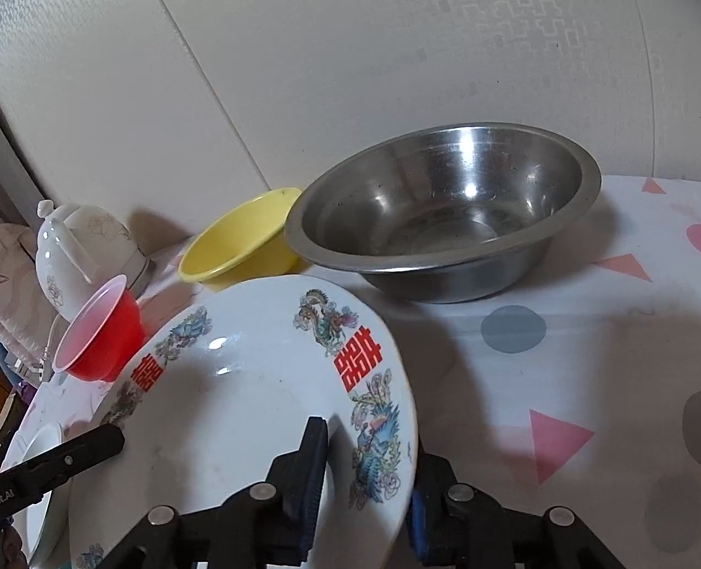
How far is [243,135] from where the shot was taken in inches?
12.42

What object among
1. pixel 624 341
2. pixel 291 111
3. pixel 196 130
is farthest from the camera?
pixel 196 130

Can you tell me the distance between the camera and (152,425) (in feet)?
0.533

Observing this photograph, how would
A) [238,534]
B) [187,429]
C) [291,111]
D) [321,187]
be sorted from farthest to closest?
[291,111]
[321,187]
[187,429]
[238,534]

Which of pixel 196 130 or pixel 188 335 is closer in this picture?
pixel 188 335

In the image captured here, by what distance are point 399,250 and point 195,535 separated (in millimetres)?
192

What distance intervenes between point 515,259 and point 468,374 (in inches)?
2.09

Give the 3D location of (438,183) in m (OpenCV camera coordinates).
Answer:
(0.060, -0.073, 0.226)

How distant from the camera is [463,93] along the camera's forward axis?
0.766 ft

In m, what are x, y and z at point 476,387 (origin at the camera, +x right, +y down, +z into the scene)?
(0.051, 0.040, 0.125)

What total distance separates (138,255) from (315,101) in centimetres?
30.7

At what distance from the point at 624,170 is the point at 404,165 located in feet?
0.670

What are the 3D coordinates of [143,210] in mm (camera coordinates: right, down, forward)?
(-303, -121, 424)

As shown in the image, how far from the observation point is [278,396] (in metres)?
0.154

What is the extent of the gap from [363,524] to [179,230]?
461 millimetres

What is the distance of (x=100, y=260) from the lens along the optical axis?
320 millimetres

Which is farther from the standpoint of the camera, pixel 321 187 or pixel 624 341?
pixel 321 187

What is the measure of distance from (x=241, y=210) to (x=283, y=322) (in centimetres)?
17.5

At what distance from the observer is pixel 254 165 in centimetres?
33.8

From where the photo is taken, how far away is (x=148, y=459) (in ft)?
0.489

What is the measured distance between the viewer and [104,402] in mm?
163

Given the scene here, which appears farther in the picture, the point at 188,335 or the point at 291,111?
the point at 291,111

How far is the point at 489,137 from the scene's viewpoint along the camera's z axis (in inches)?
7.87
